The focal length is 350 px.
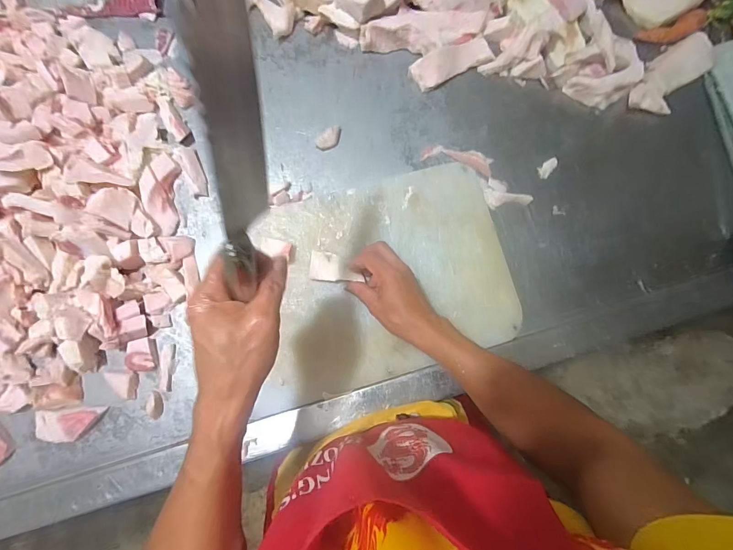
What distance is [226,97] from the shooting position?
226 millimetres

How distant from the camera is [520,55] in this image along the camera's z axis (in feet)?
1.949

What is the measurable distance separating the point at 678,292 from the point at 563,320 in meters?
0.204

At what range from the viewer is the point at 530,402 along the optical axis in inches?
14.79

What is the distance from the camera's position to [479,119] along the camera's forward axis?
60.3 cm

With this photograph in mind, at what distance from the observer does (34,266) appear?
48.9 cm

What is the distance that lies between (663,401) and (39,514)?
6.120 ft

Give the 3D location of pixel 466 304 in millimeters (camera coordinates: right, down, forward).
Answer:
(153, 45, 540)

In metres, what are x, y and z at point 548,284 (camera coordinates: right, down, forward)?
(0.297, 0.016, 0.576)

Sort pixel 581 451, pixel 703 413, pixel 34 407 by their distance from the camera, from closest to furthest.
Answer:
pixel 581 451 < pixel 34 407 < pixel 703 413

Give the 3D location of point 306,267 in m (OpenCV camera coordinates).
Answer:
(-0.091, -0.011, 0.536)

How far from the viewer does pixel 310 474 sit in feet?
1.106

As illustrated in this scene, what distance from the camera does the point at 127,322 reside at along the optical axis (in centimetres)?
49.9

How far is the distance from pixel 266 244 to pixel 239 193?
26.0 centimetres

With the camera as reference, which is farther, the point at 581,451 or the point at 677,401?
the point at 677,401

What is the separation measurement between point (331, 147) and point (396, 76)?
6.85 inches

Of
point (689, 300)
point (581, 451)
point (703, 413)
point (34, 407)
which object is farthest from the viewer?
point (703, 413)

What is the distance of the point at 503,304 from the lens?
54.6 cm

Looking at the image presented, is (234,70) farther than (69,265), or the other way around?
(69,265)

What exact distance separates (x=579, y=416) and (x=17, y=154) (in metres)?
0.778

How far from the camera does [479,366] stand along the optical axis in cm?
40.9

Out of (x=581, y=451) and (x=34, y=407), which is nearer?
(x=581, y=451)

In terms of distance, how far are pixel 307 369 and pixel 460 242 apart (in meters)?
0.302
